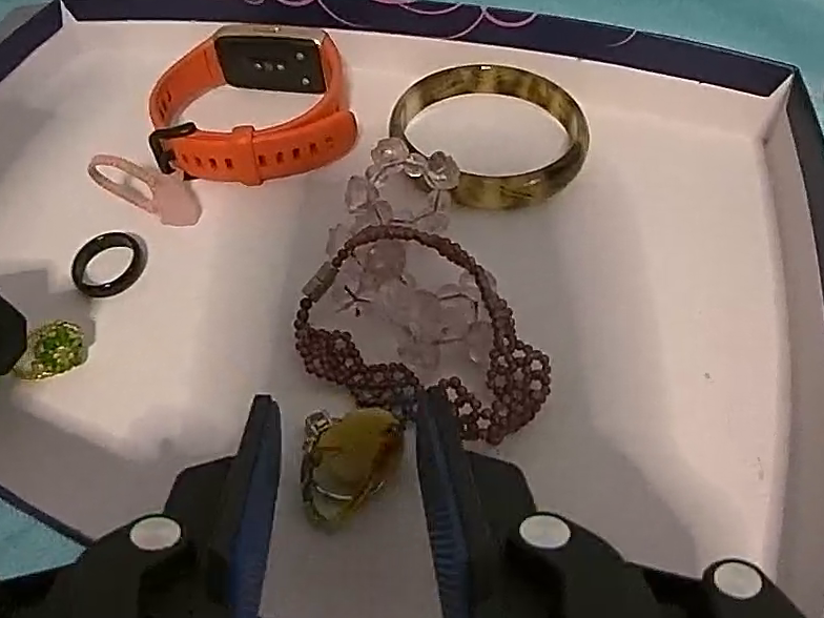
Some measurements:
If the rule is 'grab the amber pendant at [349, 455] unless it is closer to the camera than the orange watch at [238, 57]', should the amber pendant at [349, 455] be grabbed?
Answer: no
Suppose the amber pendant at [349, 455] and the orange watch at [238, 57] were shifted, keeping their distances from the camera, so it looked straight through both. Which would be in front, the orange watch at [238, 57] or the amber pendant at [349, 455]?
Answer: the amber pendant
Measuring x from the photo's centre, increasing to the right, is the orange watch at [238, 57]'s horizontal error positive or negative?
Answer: negative
